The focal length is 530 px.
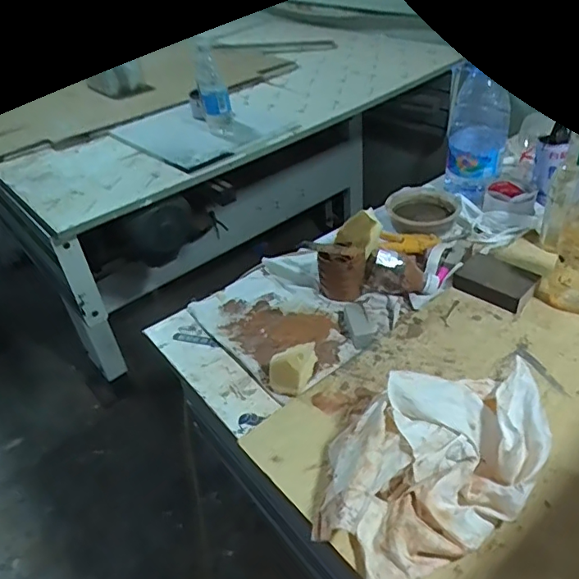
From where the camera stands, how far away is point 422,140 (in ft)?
6.252

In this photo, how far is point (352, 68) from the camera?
60.65 inches

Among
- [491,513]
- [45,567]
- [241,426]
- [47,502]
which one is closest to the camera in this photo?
[491,513]

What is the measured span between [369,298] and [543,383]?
0.256 metres

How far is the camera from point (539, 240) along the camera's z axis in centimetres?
83.8

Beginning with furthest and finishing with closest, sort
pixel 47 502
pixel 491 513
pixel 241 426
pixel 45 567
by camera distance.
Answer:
pixel 47 502
pixel 45 567
pixel 241 426
pixel 491 513

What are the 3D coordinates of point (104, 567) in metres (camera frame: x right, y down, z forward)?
(-0.499, 0.751, 1.431)

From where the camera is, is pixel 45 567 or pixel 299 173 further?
pixel 299 173

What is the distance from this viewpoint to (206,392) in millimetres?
670

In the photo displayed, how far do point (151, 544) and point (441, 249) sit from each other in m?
1.157

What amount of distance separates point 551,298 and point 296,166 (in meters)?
1.116

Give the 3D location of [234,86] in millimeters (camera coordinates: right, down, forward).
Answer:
(-149, -547, 1432)

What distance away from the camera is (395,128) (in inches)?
72.09

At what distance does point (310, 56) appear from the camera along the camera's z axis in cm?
165.2

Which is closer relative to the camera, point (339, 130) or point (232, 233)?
point (232, 233)

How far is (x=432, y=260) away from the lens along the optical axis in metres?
0.816

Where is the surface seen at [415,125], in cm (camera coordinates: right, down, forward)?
(42.3, -55.0, 178.6)

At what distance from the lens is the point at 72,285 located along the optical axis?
1.001 metres

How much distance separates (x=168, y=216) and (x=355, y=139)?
39.62 inches

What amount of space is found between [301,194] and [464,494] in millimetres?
1437

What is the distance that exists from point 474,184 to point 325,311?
16.31 inches

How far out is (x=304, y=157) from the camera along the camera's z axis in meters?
1.722
